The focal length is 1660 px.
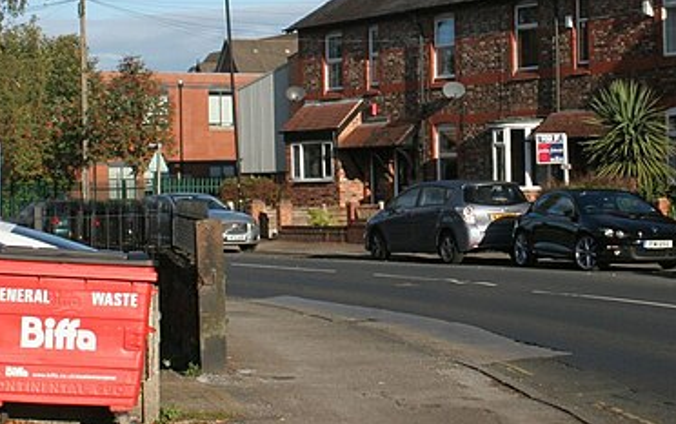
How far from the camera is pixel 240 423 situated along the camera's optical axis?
12.1 meters

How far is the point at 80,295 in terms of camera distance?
1127 centimetres

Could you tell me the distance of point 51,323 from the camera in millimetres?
11252

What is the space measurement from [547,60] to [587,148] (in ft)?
17.1

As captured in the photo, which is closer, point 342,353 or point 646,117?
point 342,353

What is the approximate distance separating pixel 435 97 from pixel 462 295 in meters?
23.9

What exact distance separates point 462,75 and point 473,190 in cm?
1332

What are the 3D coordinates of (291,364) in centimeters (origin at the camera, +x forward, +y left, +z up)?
(1596, 44, -145)

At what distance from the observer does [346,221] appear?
47.8 meters

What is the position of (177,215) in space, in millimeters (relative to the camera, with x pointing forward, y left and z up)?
(16708, 1607, -34)

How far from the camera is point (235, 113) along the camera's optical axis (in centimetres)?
5038

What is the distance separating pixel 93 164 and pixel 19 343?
1638 inches

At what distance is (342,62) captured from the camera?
5291cm

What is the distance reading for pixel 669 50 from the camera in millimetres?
40208

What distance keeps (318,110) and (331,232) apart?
760 cm

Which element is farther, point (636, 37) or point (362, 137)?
point (362, 137)

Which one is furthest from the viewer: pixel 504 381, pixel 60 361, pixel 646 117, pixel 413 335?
pixel 646 117

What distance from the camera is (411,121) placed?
49007mm

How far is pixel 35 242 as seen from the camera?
13.8 m

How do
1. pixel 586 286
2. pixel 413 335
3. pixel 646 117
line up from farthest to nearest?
pixel 646 117 → pixel 586 286 → pixel 413 335

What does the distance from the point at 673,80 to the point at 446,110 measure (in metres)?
9.21

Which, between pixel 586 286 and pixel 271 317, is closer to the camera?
pixel 271 317

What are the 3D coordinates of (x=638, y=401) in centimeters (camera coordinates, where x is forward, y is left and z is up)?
(1385, -250, -157)
